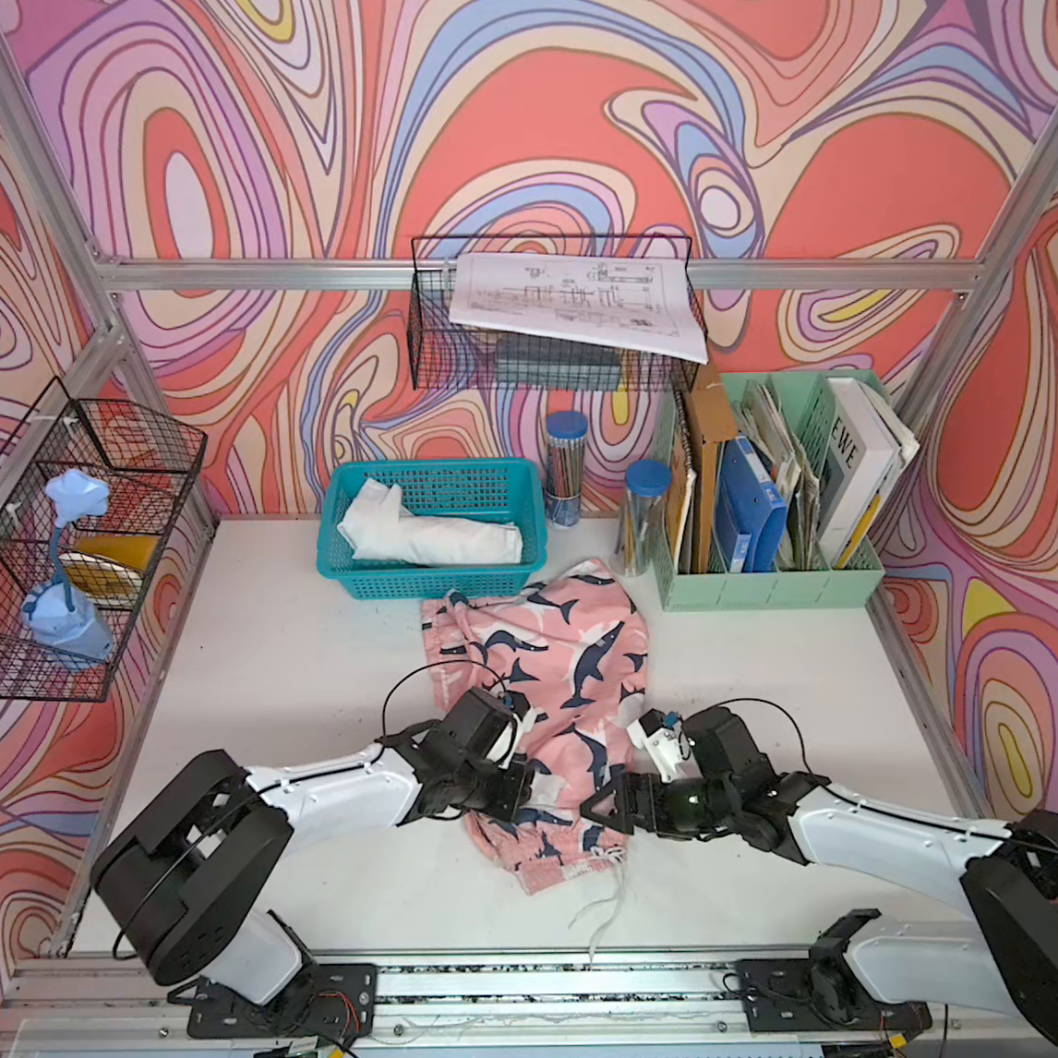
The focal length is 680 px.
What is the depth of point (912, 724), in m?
0.970
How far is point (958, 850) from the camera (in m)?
0.488
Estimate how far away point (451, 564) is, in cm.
110.4
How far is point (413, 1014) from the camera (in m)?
0.740
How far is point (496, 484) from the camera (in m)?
1.197
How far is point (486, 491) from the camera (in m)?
1.208
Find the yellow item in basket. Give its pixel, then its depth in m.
(112, 570), 0.719 m
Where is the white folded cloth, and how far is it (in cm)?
(377, 525), 111.7 cm
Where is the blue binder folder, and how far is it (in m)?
(752, 505), 0.970 m
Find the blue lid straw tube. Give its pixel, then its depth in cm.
(648, 486), 98.0 cm
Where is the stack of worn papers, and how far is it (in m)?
(803, 541), 1.019 m
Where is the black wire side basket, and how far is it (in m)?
(62, 563), 0.715 m
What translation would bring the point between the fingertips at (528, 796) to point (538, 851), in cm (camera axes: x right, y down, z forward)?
1.0, 4.6, -6.4
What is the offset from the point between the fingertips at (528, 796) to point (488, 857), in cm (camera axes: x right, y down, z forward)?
-5.1, 6.2, -4.0
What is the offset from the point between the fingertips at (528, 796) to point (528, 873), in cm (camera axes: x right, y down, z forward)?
-0.2, 7.7, -5.4
